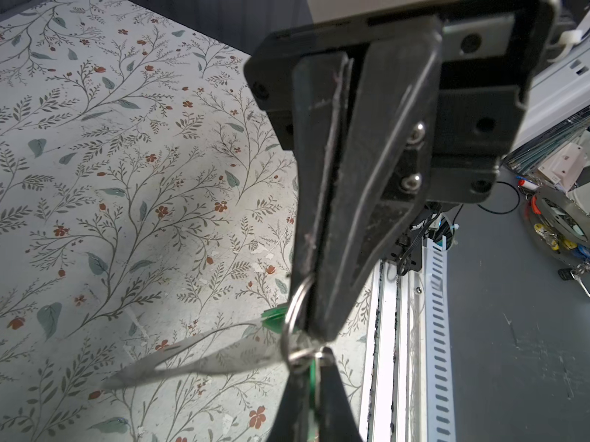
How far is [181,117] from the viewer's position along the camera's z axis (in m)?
0.439

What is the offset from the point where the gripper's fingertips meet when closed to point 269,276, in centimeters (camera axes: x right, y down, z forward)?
(-3.9, 2.0, 24.8)

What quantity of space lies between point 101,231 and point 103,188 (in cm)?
6.2

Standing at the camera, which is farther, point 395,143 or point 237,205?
point 237,205

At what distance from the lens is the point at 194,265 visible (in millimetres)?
329

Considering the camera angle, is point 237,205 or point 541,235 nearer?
point 237,205

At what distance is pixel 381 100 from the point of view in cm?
7.1

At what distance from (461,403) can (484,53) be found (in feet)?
1.305

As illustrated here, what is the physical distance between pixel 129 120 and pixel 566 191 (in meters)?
0.970

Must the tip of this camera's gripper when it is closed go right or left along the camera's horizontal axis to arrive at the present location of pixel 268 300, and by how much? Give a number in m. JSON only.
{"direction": "left", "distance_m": 0.039}

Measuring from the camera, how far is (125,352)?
0.894ft

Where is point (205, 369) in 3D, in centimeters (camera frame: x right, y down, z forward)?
(-9.6, 15.2, 27.9)

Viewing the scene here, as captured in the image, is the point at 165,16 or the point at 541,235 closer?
the point at 541,235

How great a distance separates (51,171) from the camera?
347mm

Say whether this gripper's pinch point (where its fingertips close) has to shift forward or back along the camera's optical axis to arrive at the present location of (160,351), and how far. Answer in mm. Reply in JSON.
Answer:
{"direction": "forward", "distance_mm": 185}

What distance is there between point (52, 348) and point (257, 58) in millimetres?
329

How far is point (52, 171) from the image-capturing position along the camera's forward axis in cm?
34.8

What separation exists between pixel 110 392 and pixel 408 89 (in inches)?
13.41

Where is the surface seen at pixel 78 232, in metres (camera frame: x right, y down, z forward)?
(-0.259, 0.013, 0.319)

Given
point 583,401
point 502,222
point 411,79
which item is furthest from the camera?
point 502,222

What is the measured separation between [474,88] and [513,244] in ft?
1.807

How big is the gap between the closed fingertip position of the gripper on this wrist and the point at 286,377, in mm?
229

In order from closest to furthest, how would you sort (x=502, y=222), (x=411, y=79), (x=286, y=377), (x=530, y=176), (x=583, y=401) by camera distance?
(x=411, y=79) < (x=286, y=377) < (x=583, y=401) < (x=502, y=222) < (x=530, y=176)

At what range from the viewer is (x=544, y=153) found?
0.544 metres

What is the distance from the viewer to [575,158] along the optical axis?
23.74 inches

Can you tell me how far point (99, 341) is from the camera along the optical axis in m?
0.273

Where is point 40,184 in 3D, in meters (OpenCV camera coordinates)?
(-0.318, -0.043, 0.337)
